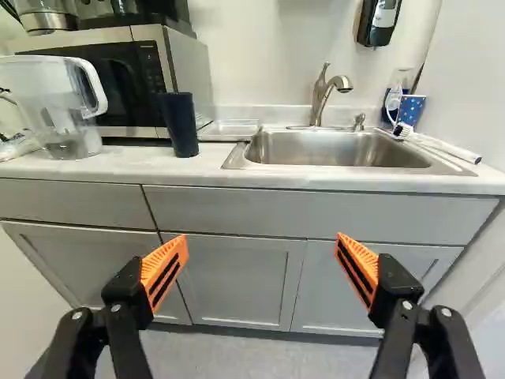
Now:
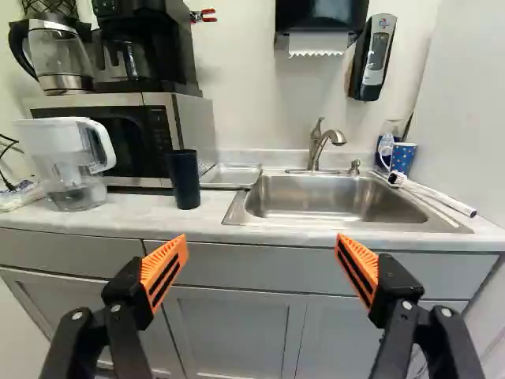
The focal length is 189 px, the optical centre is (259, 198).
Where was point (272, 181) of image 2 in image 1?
[272, 137]
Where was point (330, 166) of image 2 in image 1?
[333, 123]
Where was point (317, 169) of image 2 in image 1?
[320, 125]
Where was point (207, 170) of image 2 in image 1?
[204, 125]
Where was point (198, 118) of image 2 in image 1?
[193, 63]
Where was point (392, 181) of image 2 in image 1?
[397, 134]
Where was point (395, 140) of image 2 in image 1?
[404, 92]
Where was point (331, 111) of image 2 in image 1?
[337, 60]
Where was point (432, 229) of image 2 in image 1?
[434, 173]
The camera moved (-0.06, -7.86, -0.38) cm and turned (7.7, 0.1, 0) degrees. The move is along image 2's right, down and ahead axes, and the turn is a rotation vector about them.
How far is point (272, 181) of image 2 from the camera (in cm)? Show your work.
Match in image 1: (272, 137)
Lens distortion: small
Without the rotation = (272, 137) rotated by (-7.7, -0.1, 0) degrees = (271, 164)
Parallax in y = 164 - 181 = -17 px
Pixels from centre = 164 - 198 = -34 px
Depth = (focal length · move down - pixels from centre · move ahead) / parallax = (189 · (-7.86) - (-34) · (-0.38)) / (-17) = (-1485.54 - 12.92) / (-17) = -1498.46 / (-17) = 88.1 cm
